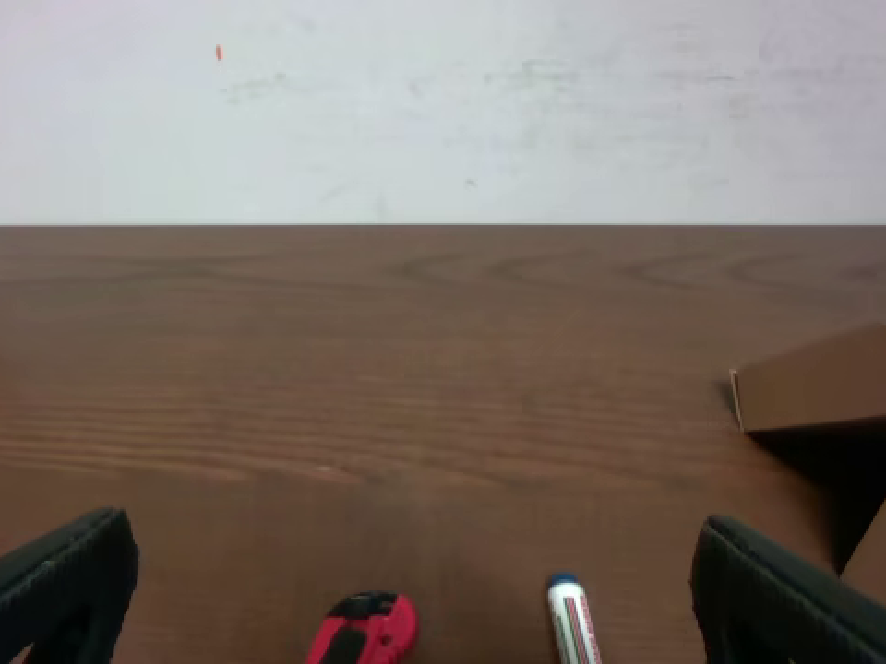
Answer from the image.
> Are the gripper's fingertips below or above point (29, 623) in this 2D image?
above
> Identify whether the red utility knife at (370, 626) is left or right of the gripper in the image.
left
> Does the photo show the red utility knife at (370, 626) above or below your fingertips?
below
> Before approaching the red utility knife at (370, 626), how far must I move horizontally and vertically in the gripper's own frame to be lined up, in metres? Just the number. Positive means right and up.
(-0.016, -0.142)
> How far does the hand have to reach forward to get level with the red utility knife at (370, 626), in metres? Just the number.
0.095
